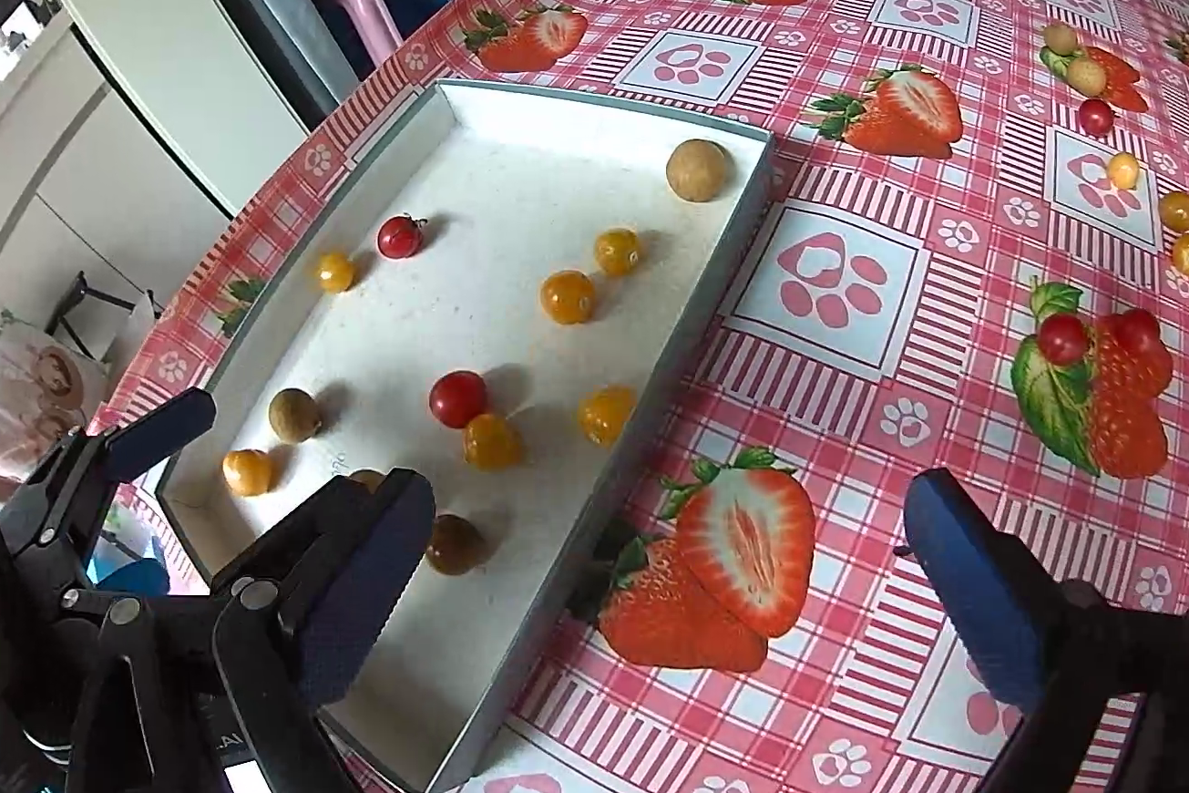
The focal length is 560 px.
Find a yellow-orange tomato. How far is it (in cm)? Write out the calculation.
Position in the image: (567, 294)
Edge pixels: (539, 297), (595, 297)
Span in the image = 595 - 539 = 56 px
Real span ≈ 2.3 cm
Distance = focal length · real span / span in the image = 560 · 2.3 / 56 = 23.0 cm
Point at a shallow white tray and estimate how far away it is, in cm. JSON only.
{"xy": [516, 179], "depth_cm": 28.5}
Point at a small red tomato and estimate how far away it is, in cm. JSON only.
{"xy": [460, 397], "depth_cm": 20.4}
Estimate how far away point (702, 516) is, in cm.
18.8
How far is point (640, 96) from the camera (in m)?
0.31
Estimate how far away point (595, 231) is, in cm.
25.7
